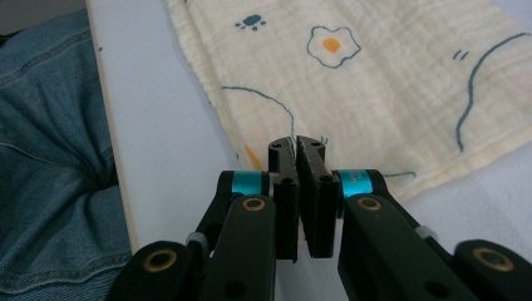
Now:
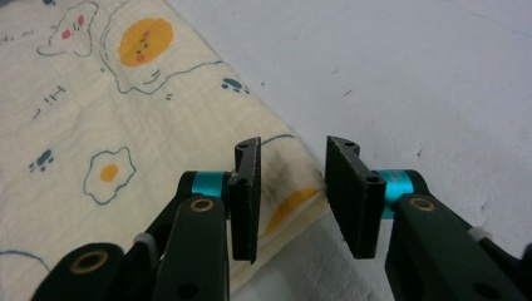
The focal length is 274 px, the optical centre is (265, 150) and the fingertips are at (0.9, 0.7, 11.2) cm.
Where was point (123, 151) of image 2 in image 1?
[343, 30]
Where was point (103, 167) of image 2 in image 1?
[324, 39]
